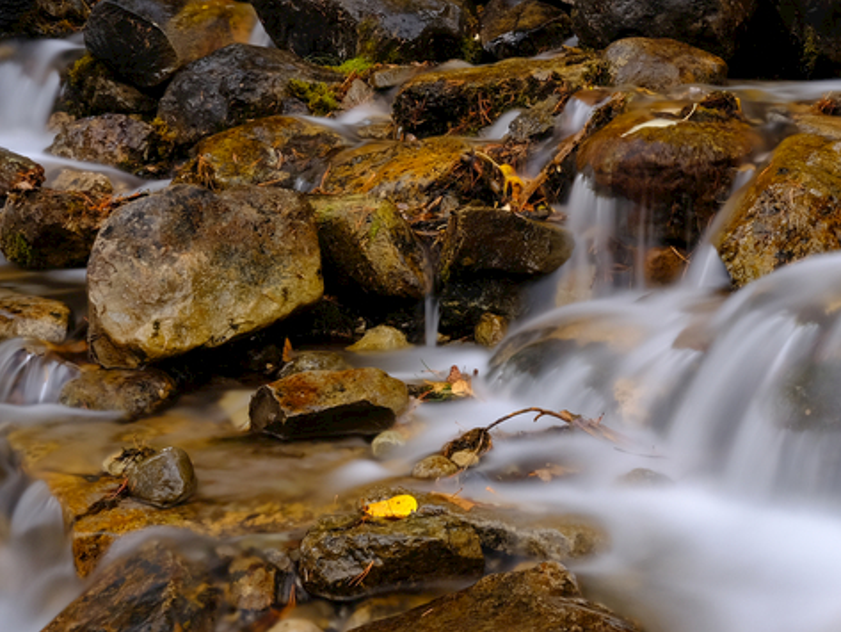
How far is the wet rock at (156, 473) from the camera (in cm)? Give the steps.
Edges: (124, 476), (195, 476)
Physical size ≈ 23.8 cm
Size in pixels = 195 - 124 = 71 px
Focal length ≈ 1080 px
Distance from the camera = focal length × physical size / size in pixels = 1080 × 23.8 / 71 = 362.0 cm
